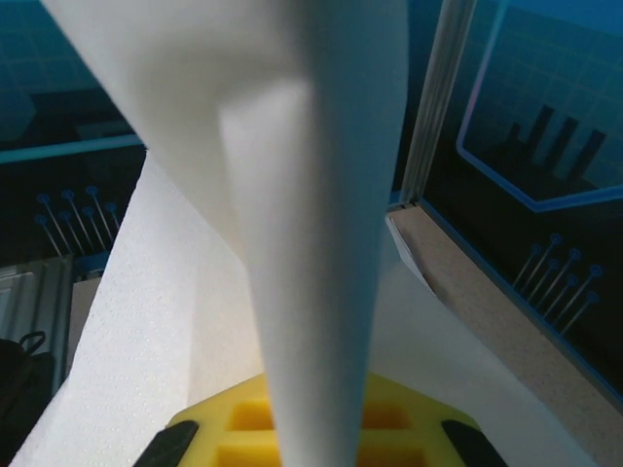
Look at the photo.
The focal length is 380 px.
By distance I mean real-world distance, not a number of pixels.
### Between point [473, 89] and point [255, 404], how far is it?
Around 29.8 in, point to point.

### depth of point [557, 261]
That's 23.9 in.

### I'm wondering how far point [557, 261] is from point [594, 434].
9.8 in

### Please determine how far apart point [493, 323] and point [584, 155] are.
Roughly 11.4 in in a straight line.

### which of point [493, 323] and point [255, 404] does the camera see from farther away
Point [493, 323] is more distant.

